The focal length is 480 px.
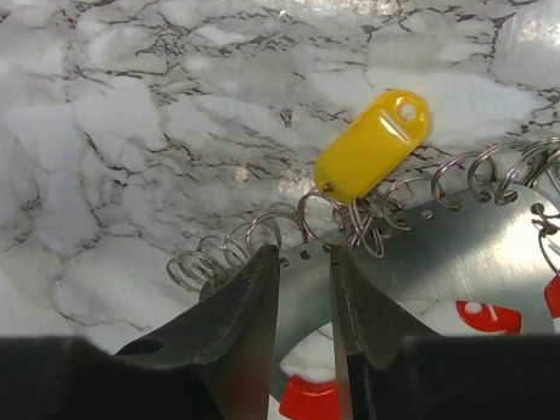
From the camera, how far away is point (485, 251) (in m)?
0.166

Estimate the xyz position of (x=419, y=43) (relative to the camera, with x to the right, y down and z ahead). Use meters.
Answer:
(0.046, -0.055, 0.153)

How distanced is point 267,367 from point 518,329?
0.098m

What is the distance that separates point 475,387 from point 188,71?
175 mm

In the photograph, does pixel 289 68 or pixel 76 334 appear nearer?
pixel 289 68

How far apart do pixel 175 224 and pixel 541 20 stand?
159mm

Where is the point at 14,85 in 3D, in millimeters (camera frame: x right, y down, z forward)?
(-117, -55, 219)

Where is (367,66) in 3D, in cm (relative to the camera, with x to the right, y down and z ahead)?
(3.0, -5.0, 16.2)

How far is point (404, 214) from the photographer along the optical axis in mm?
172

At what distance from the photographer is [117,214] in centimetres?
22.1

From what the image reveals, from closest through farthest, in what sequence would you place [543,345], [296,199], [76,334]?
[543,345] < [296,199] < [76,334]

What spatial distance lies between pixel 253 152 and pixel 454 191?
7.7 cm

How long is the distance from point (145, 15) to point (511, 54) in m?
0.134

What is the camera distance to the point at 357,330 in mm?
82

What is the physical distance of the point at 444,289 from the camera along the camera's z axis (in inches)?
6.94

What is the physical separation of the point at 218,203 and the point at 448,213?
92 mm

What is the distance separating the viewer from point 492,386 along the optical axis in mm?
31

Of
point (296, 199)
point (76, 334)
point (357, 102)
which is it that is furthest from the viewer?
point (76, 334)

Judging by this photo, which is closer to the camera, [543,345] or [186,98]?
[543,345]

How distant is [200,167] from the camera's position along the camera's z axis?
0.649 feet

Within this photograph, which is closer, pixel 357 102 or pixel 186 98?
pixel 357 102

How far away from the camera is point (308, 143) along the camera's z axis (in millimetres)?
178

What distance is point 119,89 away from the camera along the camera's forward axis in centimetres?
20.0
